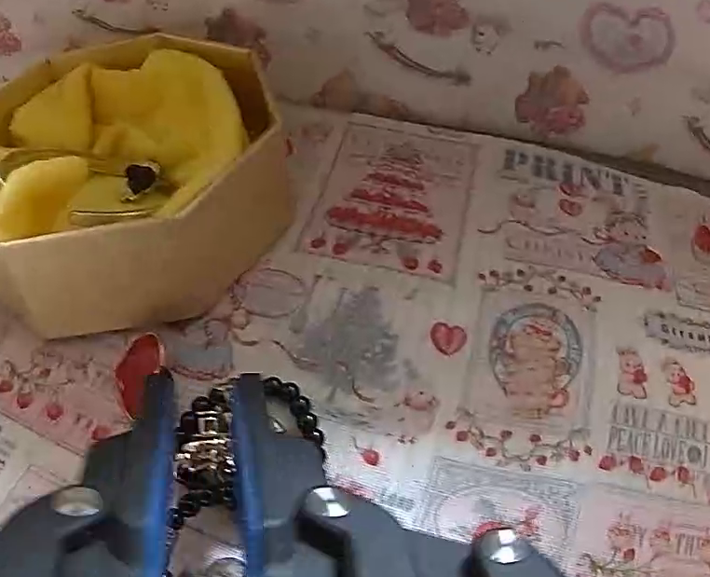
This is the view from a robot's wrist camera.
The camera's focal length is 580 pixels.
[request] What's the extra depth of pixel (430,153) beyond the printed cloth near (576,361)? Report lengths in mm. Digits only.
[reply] 59
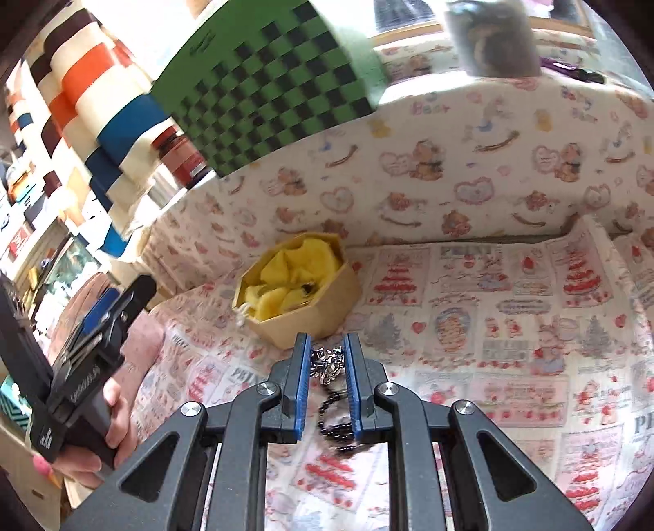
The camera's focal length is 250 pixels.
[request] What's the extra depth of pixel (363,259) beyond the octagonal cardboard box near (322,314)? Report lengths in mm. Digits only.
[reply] 67
